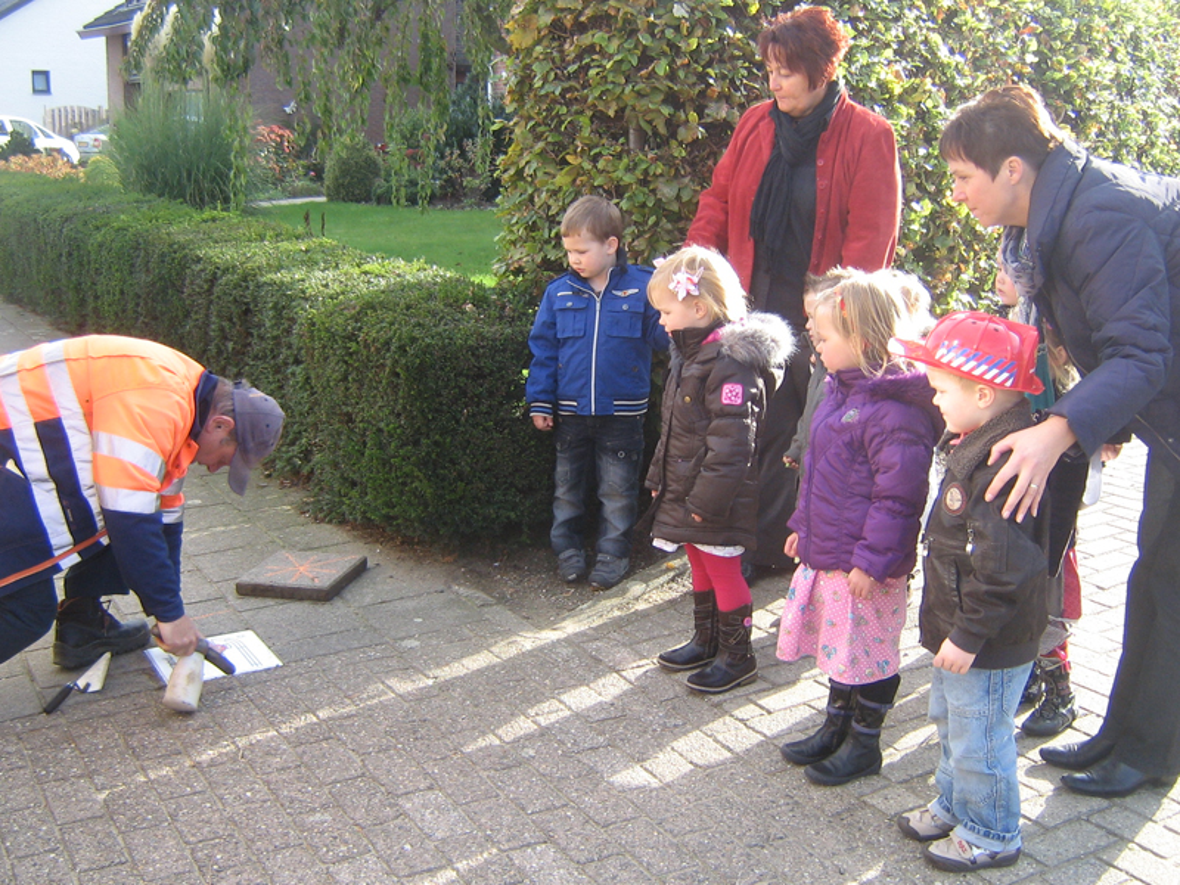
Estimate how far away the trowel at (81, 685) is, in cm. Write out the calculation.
Endpoints: (43, 711), (111, 657)
Actual span ~ 29.9 cm
Apparent span = sqrt((111 - 43)**2 + (711 - 657)**2) = 87 px
Focal length ~ 1080 px
Depth = focal length * actual span / apparent span = 1080 * 29.9 / 87 = 371.2 cm
